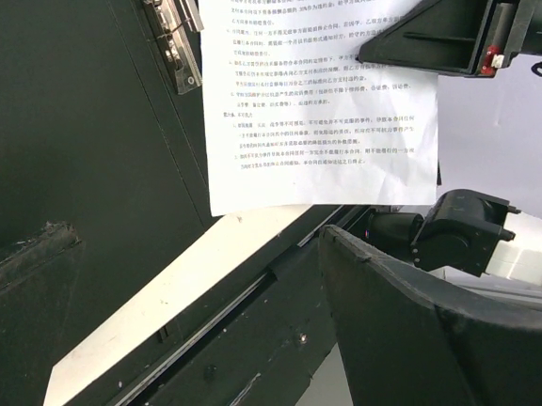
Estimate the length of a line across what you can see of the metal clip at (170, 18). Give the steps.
True size: about 3.4 cm
Edge pixels: (151, 26), (197, 9)
Size in pixels = sqrt((197 - 151)^2 + (26 - 9)^2) = 49 px
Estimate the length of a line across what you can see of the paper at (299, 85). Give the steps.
True size: about 18.6 cm
Edge pixels: (204, 85), (436, 85)
Size in pixels = 436 - 204 = 232 px
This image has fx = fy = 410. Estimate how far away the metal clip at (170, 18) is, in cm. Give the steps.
Depth = focal length * true size / size in pixels = 410 * 3.4 / 49 = 28.4 cm
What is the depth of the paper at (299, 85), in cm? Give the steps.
Depth = focal length * true size / size in pixels = 410 * 18.6 / 232 = 32.9 cm
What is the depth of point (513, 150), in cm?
64.6
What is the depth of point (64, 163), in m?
0.241
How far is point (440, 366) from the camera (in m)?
0.071
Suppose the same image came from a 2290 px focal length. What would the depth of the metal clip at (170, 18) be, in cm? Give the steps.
Depth = focal length * true size / size in pixels = 2290 * 3.4 / 49 = 158.9 cm
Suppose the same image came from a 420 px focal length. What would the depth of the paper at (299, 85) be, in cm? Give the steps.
Depth = focal length * true size / size in pixels = 420 * 18.6 / 232 = 33.7 cm
